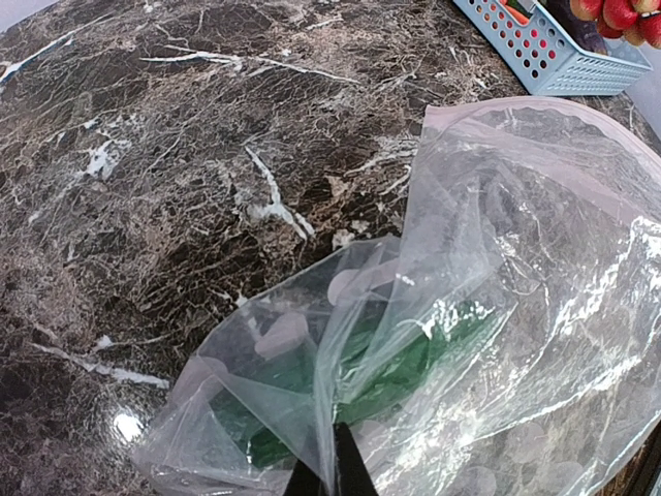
(1) Find which of the surface at x=356, y=171 and the surface at x=114, y=382 lies farther from the camera.
A: the surface at x=356, y=171 B: the surface at x=114, y=382
Solution: A
(2) What distance separates the surface at x=163, y=321 from the surface at x=144, y=242?
A: 0.9 in B: 0.4 in C: 1.8 in
Solution: C
(3) How far off is the surface at x=608, y=90 from the surface at x=114, y=382?
A: 15.0 in B: 9.3 in C: 24.1 in
Solution: C
(4) Check whether the distance from the camera to the surface at x=608, y=90 exceeds 9 in.
A: No B: Yes
Solution: B
(5) What distance is the surface at x=196, y=347 from the camera at?
A: 6.6 in B: 1.5 in C: 3.1 in
Solution: A
